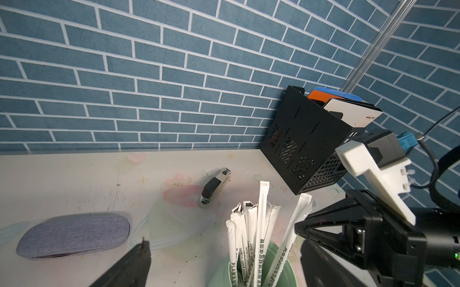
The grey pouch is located 35.1cm from the end effector's fingertips.
